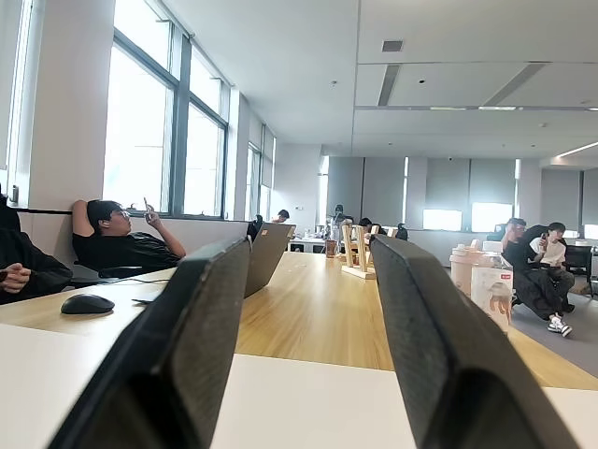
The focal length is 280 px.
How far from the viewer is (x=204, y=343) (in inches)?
2.57

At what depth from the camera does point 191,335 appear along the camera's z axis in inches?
2.44

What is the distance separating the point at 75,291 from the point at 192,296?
897 mm

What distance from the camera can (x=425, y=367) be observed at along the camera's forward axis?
6.2 cm

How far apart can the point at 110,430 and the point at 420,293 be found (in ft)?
0.214

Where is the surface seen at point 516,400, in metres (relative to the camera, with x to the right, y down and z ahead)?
(0.035, 0.027, 0.046)

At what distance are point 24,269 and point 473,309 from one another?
49.11 inches

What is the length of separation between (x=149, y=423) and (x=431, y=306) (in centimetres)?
6.2

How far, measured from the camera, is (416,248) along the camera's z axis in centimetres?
7.8

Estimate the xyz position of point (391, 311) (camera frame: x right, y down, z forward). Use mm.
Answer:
(25, 20, 78)

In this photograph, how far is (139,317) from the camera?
63 millimetres

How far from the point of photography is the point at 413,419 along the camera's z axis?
6.7 cm

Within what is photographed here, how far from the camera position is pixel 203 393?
65mm

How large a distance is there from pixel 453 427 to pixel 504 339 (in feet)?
0.065

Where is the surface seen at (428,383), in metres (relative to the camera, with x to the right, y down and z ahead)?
(0.027, 0.031, 0.061)

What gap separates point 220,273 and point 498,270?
64.0 cm

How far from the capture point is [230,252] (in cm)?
8.2

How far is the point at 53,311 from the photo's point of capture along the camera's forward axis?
22.77 inches
